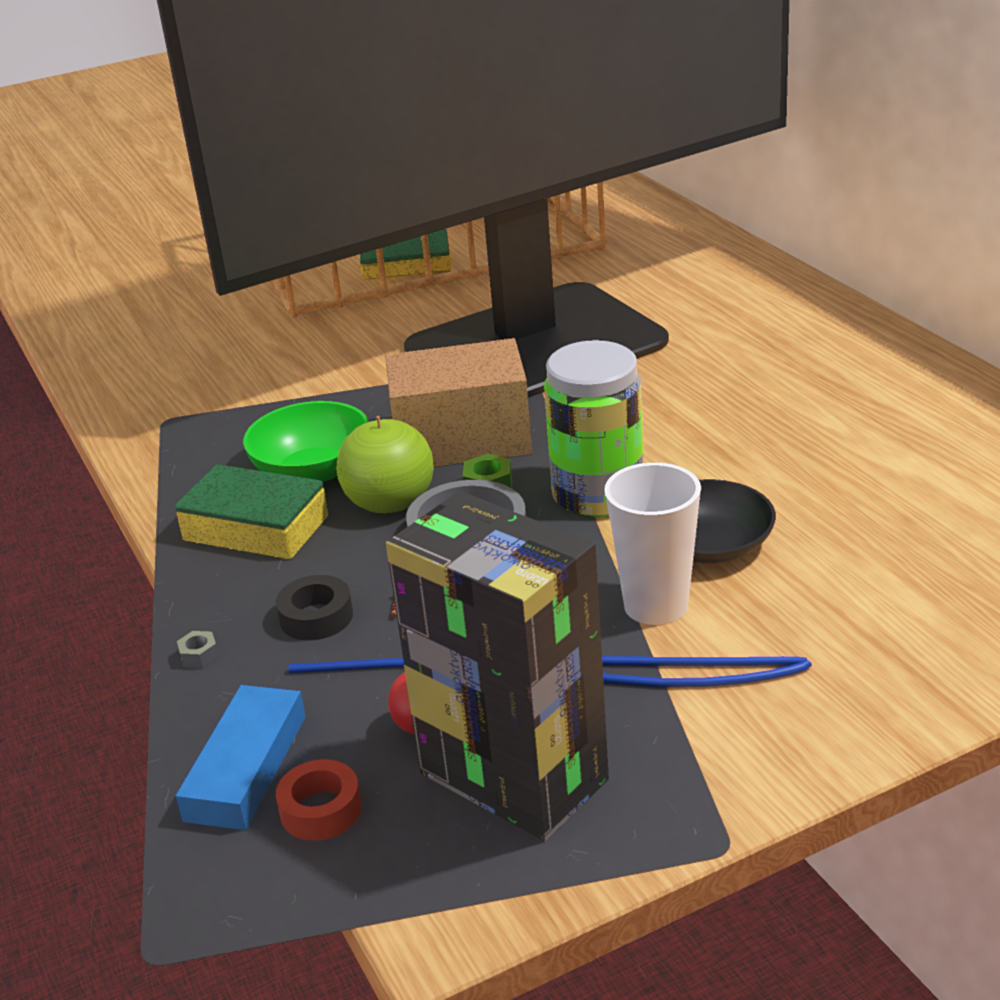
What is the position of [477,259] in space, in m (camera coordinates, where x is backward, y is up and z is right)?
(-1.624, 0.263, -0.025)

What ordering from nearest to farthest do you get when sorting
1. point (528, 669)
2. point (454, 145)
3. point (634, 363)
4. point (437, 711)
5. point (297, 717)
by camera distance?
1. point (528, 669)
2. point (437, 711)
3. point (297, 717)
4. point (634, 363)
5. point (454, 145)

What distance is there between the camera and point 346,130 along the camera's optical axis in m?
1.234

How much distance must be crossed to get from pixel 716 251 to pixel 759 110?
0.186 meters

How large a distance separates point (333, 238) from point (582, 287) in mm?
335

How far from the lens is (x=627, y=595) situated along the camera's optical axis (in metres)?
1.060

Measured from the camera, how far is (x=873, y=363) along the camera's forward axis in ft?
4.454

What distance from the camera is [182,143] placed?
6.655 feet

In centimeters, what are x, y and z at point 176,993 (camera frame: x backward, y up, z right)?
(-187.8, -62.4, -40.9)

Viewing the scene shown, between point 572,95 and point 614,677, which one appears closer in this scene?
point 614,677

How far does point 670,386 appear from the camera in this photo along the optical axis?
4.438 feet

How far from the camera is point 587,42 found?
131.3 cm

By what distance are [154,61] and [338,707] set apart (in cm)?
165.9

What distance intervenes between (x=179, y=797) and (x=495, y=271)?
0.651 metres

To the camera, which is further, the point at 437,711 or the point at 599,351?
the point at 599,351

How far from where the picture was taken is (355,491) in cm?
118.1

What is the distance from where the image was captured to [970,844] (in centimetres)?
161.2
